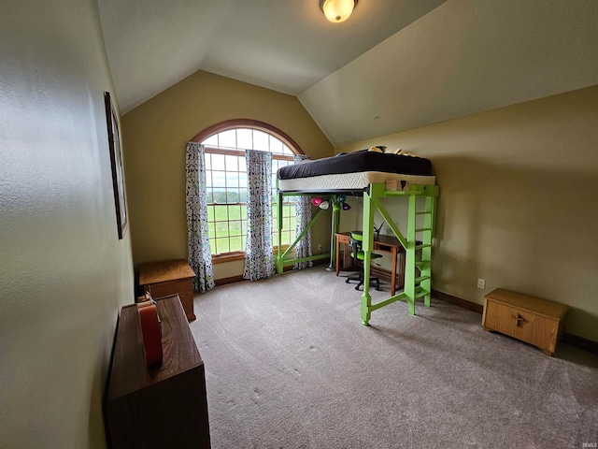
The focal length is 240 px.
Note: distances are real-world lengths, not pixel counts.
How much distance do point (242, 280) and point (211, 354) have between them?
1793 mm

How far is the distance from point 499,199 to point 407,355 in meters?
1.98

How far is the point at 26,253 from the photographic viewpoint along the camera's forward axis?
14.9 inches

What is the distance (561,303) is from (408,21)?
304 centimetres

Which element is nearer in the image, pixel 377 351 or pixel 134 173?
pixel 377 351

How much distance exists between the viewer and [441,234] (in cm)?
321

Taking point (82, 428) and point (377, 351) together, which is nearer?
point (82, 428)

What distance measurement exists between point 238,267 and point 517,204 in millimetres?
3648

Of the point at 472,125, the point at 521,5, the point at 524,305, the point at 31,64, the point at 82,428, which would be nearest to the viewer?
the point at 31,64

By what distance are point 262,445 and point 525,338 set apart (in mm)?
2449

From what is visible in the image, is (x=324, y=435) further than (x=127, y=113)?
No

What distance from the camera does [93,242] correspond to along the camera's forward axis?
88cm

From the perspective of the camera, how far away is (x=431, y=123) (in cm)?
323

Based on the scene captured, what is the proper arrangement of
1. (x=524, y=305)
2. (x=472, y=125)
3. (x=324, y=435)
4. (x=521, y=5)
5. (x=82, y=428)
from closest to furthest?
(x=82, y=428) → (x=324, y=435) → (x=521, y=5) → (x=524, y=305) → (x=472, y=125)

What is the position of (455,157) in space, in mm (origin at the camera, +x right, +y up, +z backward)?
(1948, 832, -3018)

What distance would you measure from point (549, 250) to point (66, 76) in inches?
142

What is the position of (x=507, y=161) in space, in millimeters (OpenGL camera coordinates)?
(2240, 676, -2600)

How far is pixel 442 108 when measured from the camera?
116 inches

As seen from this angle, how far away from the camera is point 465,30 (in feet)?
7.05

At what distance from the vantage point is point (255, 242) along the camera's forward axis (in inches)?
152

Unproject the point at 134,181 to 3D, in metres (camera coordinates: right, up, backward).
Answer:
(-2.03, 0.53, -2.98)

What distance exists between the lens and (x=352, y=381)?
1849 millimetres

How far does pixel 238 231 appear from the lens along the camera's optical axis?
3938 millimetres
